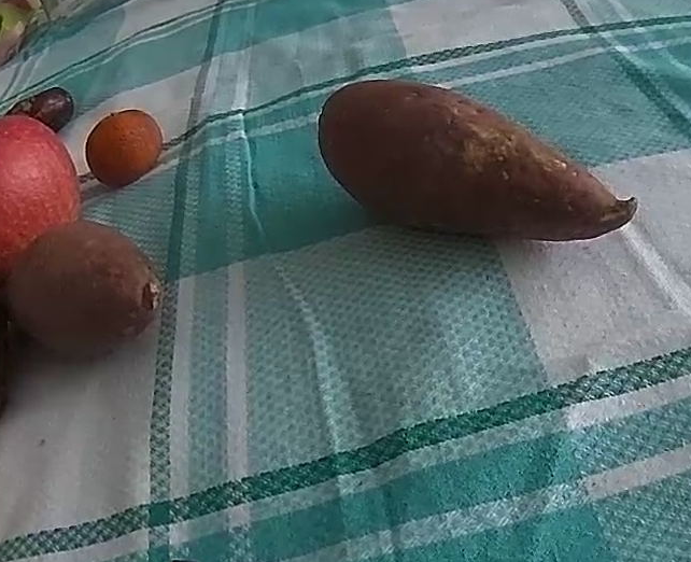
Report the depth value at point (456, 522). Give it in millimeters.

about 126 millimeters

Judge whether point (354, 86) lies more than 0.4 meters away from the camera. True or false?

false

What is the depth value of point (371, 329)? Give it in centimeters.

about 17.0 centimeters

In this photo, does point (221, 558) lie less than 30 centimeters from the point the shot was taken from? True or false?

true

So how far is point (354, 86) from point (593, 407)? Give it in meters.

about 0.116 meters

